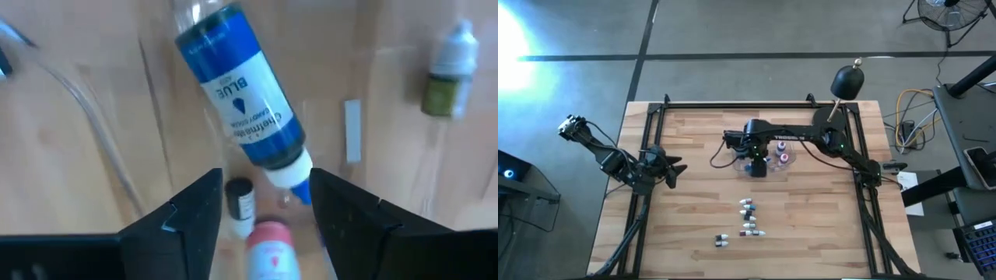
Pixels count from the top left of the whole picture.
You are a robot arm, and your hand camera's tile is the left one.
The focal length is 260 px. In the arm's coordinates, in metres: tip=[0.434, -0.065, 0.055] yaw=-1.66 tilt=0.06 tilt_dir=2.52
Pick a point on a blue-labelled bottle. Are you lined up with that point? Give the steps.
Blue-labelled bottle: at (242, 93)
Going straight down, the gripper lands at: (269, 151)
Offset right in the picture ~ -0.014 m
Offset up in the picture ~ 0.032 m
Picture right, in the arm's axes = (cos(yaw), sin(yaw)) = (cos(-1.66), sin(-1.66)) = (-0.089, -0.996)
Picture up, in the arm's axes = (-sin(yaw), cos(yaw)) = (0.996, -0.089)
Move = offset right * picture right + offset up * picture up = -0.014 * (-0.089, -0.996) + 0.032 * (0.996, -0.089) = (0.033, 0.011) m
Goal = tip + move = (0.434, -0.065) + (0.033, 0.011) = (0.467, -0.054) m
Distance to move = sqrt(0.033**2 + 0.011**2) = 0.035 m
Lined up (within 0.02 m)? 0.035 >= 0.02, so no
